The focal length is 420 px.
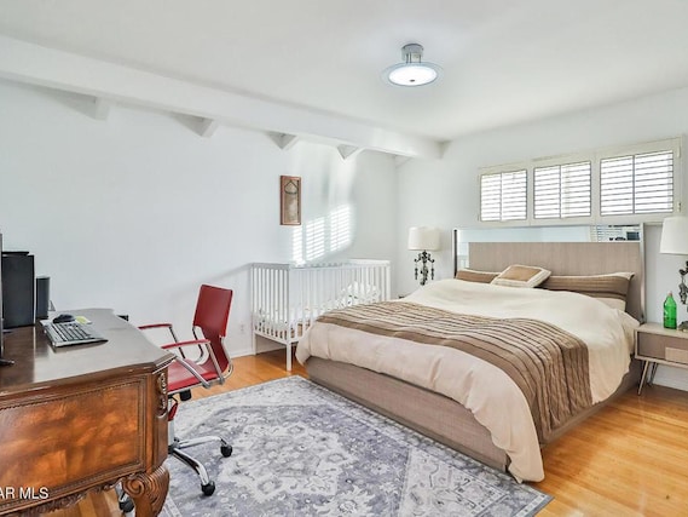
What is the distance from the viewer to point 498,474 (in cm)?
214

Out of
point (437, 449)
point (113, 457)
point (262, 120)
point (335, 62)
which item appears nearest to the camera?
point (113, 457)

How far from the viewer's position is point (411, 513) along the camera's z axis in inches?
72.3

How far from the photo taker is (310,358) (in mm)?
3553

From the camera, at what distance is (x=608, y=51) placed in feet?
8.88

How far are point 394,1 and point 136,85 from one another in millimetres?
1935

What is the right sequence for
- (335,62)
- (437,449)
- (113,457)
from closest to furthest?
(113,457), (437,449), (335,62)

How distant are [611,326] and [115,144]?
4285 mm

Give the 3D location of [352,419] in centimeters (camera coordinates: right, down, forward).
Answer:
(6, 108, 281)

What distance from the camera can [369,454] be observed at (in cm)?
235

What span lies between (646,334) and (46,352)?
3.77m

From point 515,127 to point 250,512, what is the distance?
426 cm

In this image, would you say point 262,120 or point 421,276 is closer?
point 262,120

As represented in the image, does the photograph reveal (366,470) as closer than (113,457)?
No

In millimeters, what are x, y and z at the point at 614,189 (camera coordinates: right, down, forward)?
(2424, -616, 3732)

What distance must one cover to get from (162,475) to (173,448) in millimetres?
905

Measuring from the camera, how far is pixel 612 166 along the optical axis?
374 cm

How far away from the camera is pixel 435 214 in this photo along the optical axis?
5.31 meters

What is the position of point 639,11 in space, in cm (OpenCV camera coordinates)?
(159, -133, 225)

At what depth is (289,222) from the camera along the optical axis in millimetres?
4806

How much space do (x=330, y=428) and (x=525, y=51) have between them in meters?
2.74

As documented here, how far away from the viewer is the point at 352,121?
4214mm

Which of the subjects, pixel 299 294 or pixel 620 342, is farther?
pixel 299 294
